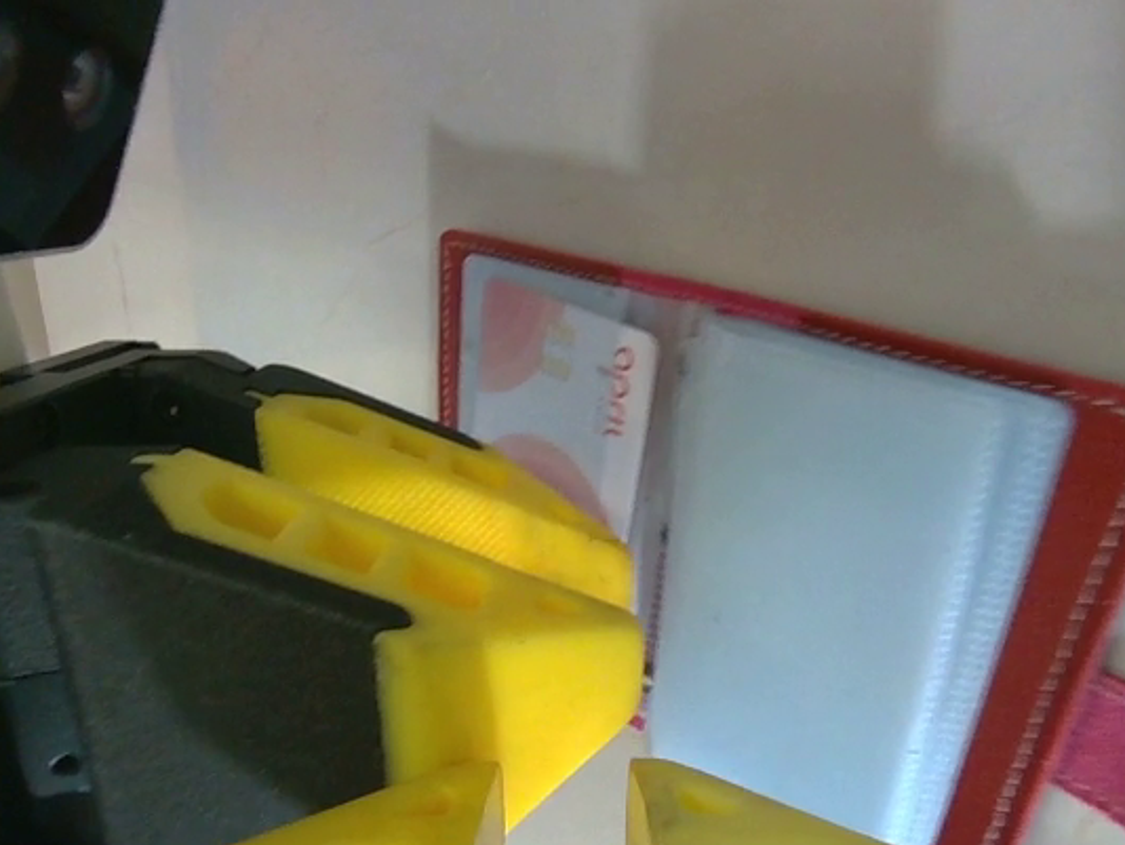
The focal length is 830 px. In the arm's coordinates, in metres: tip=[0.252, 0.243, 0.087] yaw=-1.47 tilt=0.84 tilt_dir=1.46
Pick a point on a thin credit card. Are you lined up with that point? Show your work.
Thin credit card: pixel (565, 374)
Spot straight below the gripper: (855, 630)
Error right in the picture ~ -0.073 m
Error up in the picture ~ 0.034 m
Picture right, in the arm's axes = (cos(yaw), sin(yaw)) = (cos(-1.47), sin(-1.47)) = (0.101, -0.995)
Picture up, in the arm's axes = (-sin(yaw), cos(yaw)) = (0.995, 0.101)
Move = error right * picture right + error up * picture up = -0.073 * (0.101, -0.995) + 0.034 * (0.995, 0.101) = (0.026, 0.076) m
New position = tip + move = (0.252, 0.243) + (0.026, 0.076) = (0.278, 0.319) m
Length of the move = sqrt(0.026**2 + 0.076**2) = 0.080 m
Lined up (within 0.02 m)? 0.080 >= 0.02, so no
